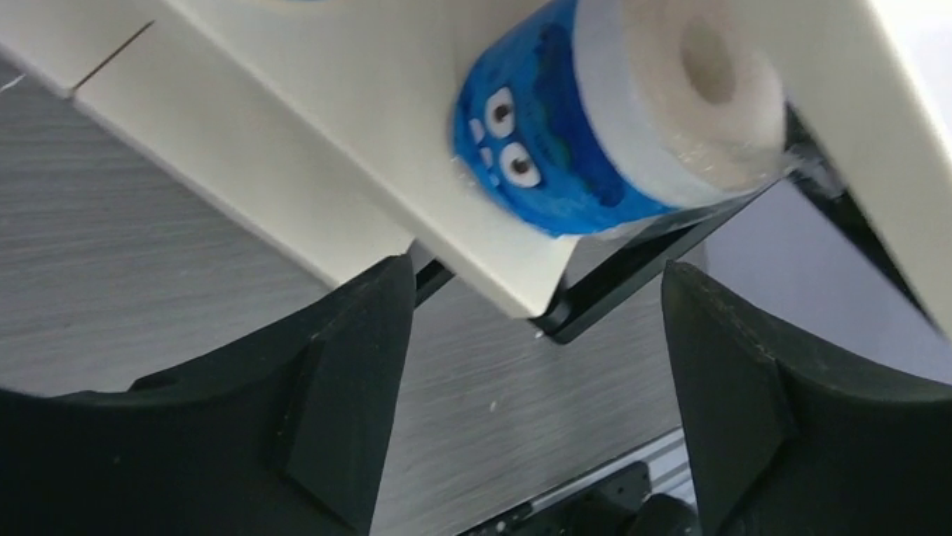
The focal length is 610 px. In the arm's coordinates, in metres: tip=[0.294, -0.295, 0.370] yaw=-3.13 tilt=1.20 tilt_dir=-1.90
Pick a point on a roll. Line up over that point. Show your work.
Roll: at (619, 121)
Where the gripper would land: (197, 302)
Gap right in the image ~ 0.061 m
Gap up in the image ~ 0.060 m
Image right, in the arm's axes = (cos(yaw), sin(yaw)) = (cos(-3.13), sin(-3.13)) = (-1.000, -0.012)
Image up, in the arm's axes = (-sin(yaw), cos(yaw)) = (0.012, -1.000)
Move = gap right * image right + gap up * image up = 0.061 * (-1.000, -0.012) + 0.060 * (0.012, -1.000) = (-0.060, -0.061) m
Goal = tip + move = (0.294, -0.295) + (-0.060, -0.061) = (0.234, -0.356) m
Distance to move = sqrt((-0.060)**2 + (-0.061)**2) = 0.086 m
Lined up already (within 0.02 m)? 0.086 >= 0.02, so no
